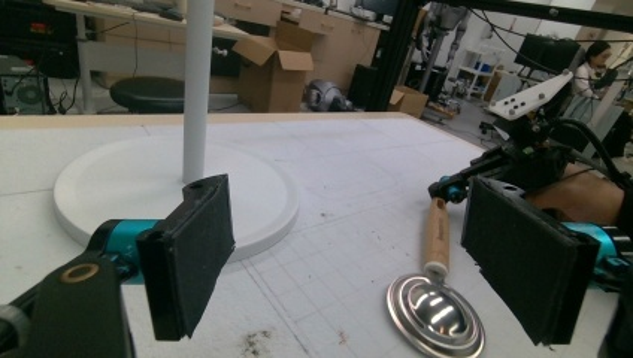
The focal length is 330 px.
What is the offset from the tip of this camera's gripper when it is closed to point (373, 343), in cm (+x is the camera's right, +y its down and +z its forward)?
(2.8, 10.1, 9.7)

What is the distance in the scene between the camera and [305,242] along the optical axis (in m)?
0.29

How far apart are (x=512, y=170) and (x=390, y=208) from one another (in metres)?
0.14

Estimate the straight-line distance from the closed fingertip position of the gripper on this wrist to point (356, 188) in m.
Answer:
0.29

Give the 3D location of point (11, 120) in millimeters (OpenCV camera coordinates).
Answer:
(-351, -67, 369)

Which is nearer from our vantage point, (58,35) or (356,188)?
(356,188)

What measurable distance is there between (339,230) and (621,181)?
291 mm

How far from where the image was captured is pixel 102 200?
258 mm

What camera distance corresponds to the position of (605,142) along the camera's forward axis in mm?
3067

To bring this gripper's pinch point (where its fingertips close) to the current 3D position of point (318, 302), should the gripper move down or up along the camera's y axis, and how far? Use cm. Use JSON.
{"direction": "down", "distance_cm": 8.1}

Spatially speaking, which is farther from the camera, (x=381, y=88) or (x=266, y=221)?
(x=381, y=88)

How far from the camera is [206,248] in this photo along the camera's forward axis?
0.08 meters

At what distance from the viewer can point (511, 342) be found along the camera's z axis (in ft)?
0.78

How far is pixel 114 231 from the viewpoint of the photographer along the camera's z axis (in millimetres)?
74

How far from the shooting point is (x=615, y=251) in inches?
2.78

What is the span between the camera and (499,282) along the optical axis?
0.09 metres

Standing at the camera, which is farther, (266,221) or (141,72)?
(141,72)

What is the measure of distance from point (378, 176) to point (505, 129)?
6.37 inches

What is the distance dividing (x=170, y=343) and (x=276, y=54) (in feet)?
7.33

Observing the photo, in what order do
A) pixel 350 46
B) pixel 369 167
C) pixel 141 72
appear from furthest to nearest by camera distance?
pixel 350 46, pixel 141 72, pixel 369 167

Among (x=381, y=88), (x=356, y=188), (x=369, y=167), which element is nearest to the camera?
(x=356, y=188)

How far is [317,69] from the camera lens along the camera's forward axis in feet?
9.94

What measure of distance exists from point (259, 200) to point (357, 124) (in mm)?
378

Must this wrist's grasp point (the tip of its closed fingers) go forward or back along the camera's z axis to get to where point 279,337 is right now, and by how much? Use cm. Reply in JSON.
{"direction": "forward", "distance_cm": 8.7}

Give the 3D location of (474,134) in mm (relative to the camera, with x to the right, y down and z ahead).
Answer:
(1653, -462, 3396)

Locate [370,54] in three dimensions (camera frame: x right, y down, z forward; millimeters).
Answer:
(578, -1329, 3450)
